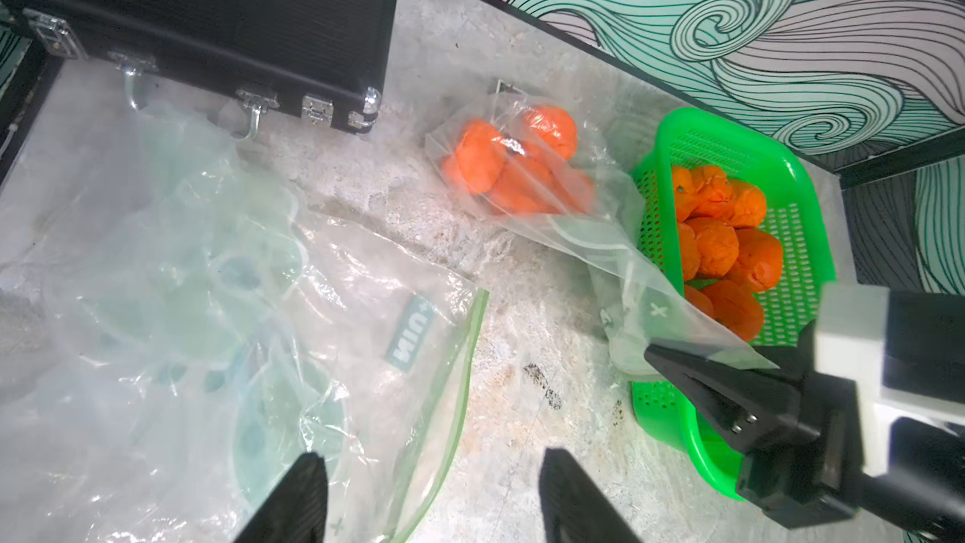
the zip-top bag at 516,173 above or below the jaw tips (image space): Above.
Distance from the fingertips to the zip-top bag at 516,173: 33 centimetres.
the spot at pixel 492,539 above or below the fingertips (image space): Below.
